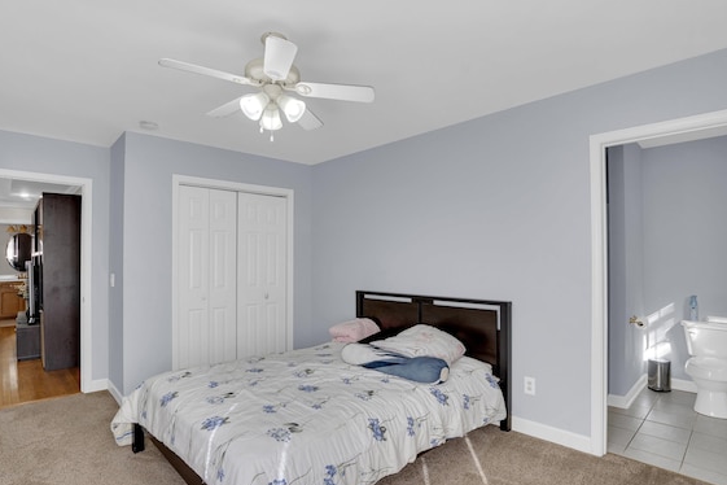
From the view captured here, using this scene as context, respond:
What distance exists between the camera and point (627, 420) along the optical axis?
3288mm

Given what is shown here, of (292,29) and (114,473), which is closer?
(292,29)

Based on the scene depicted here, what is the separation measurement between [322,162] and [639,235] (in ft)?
11.6

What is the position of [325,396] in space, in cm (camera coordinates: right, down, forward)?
(-21, 88, 233)

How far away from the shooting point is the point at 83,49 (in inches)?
91.3

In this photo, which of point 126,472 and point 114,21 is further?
point 126,472

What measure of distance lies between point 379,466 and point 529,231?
1964 millimetres

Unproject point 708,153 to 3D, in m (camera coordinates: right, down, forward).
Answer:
(3.35, -0.86, 3.98)

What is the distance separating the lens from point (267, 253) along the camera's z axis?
15.5 ft

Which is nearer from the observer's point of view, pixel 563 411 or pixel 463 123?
pixel 563 411

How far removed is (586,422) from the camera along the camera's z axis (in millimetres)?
2731

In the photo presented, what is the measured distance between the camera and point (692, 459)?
2621mm

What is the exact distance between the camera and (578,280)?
2.80 metres

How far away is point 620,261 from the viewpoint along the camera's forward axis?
3.79 meters

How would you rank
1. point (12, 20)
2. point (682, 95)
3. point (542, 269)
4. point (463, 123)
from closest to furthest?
1. point (12, 20)
2. point (682, 95)
3. point (542, 269)
4. point (463, 123)

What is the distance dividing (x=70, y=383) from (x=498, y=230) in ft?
15.4

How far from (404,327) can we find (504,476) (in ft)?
5.14

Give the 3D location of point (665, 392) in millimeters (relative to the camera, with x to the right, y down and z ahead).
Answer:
(2955, 1467, 3958)

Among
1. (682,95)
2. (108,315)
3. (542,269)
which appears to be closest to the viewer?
(682,95)

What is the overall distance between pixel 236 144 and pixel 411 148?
177 centimetres

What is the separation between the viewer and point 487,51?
7.72ft

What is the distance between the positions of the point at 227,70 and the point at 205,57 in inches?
6.8

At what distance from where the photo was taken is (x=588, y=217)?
275 cm
